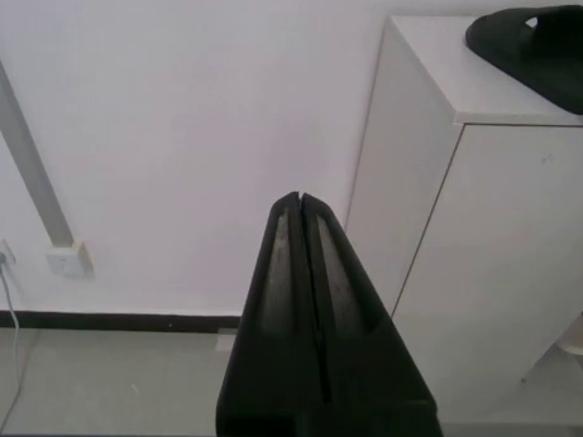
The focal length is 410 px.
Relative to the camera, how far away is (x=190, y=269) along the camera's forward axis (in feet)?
2.58

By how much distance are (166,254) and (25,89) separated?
1.152ft

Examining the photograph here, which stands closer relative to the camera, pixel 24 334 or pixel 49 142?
pixel 49 142

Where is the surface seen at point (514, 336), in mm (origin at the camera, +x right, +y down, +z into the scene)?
(278, 149, 528)

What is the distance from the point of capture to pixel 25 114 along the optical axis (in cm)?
56.5

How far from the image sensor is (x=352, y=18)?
520 mm

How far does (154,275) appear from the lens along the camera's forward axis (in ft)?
2.60

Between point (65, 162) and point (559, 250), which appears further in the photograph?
point (65, 162)

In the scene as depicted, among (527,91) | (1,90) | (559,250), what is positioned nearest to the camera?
(527,91)

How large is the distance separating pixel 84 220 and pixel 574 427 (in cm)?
94.0

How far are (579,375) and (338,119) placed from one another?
2.188 ft

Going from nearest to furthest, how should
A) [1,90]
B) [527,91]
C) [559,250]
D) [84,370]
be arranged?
1. [527,91]
2. [559,250]
3. [1,90]
4. [84,370]

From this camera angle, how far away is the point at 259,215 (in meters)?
0.70

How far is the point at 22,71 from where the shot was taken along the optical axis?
0.53m

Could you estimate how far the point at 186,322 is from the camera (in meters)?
0.88

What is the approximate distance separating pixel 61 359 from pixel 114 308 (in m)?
0.16

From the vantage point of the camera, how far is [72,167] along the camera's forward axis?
623 mm

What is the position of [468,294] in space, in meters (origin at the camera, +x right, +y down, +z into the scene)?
(0.192, 0.084, 0.460)

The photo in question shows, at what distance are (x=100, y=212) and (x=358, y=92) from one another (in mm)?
462

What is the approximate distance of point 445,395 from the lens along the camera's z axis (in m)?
0.64

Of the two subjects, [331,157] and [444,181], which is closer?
[444,181]

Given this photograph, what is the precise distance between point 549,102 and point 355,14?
10.93 inches

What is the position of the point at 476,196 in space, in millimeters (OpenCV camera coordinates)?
(157, -19, 362)
